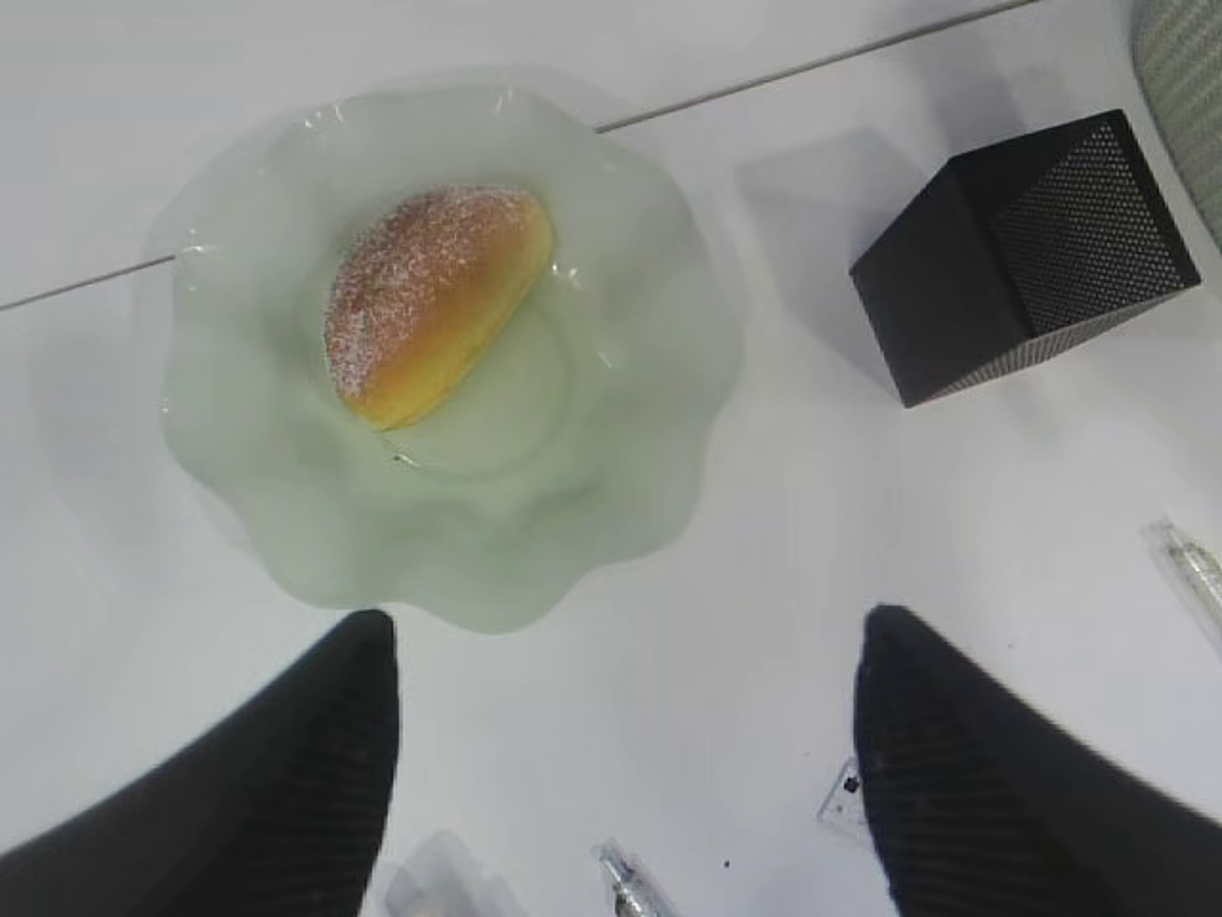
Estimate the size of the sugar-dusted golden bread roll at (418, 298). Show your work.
Real size ≈ 10.7 cm
Opposite edges: (342, 397), (505, 188)
Size in pixels = √((505 - 342)² + (397 - 188)²) = 265 px
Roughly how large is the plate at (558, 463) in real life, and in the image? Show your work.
Real size ≈ 21.4 cm
Opposite edges: (174, 308), (726, 396)
Size in pixels = √((726 - 174)² + (396 - 308)²) = 559 px
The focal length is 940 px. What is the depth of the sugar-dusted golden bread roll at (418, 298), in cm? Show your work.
Distance = focal length × real size / size in pixels = 940 × 10.7 / 265 = 38.0 cm
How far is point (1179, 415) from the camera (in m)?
0.443
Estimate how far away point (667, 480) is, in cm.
37.3
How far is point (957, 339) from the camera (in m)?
0.367
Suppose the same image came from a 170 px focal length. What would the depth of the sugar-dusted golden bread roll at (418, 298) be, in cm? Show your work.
Distance = focal length × real size / size in pixels = 170 × 10.7 / 265 = 6.9 cm
